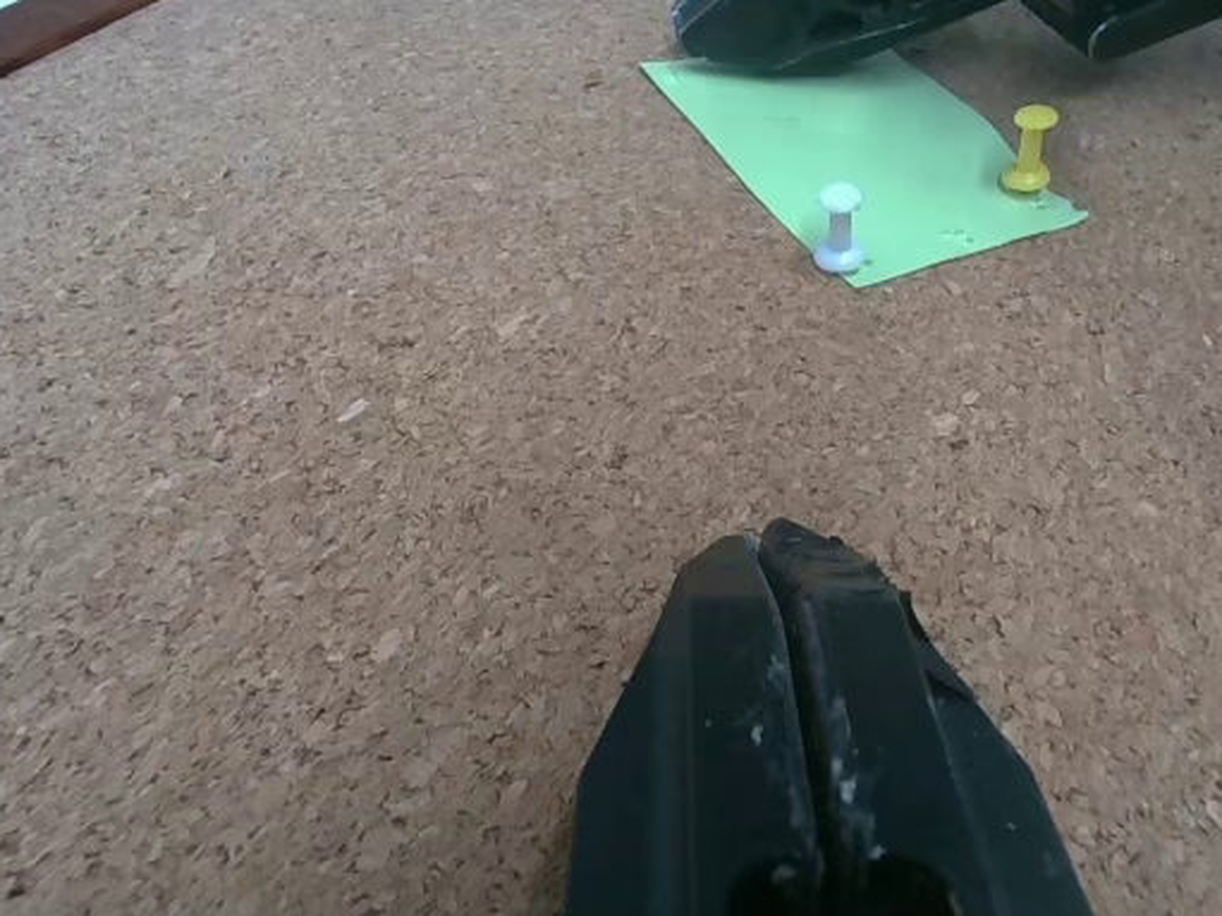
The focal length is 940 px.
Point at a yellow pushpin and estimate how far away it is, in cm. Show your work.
Position in the image: (1034, 144)
Opposite edges: (1023, 191), (1036, 106)
Apparent size = √((1036 - 1023)² + (191 - 106)²) = 86 px
Actual size ≈ 1.4 cm
Depth = focal length · actual size / apparent size = 940 · 1.4 / 86 = 15.3 cm
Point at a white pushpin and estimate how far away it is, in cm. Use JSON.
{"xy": [842, 228], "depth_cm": 14.0}
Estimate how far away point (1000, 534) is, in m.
0.114
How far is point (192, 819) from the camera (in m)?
0.088
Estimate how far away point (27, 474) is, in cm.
11.3
